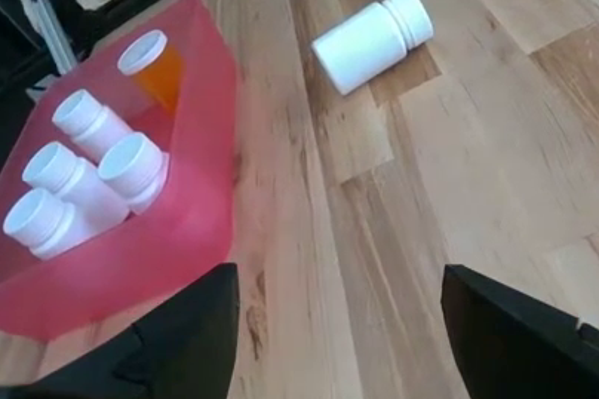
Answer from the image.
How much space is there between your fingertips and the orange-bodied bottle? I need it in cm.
approximately 31.8 cm
